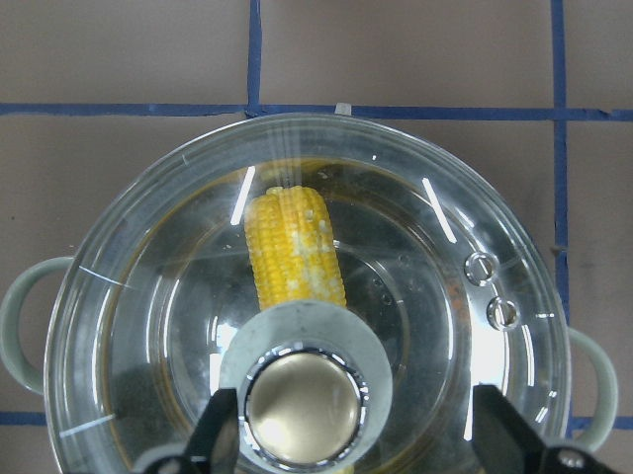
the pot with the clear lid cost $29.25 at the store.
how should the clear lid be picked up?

gently, by the knob

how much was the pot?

the pot cost $29.25.

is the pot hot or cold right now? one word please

unknown

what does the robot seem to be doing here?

it looks like it's handling the clear lid of a pot with food inside.

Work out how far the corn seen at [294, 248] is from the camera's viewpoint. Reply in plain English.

25.5 cm.

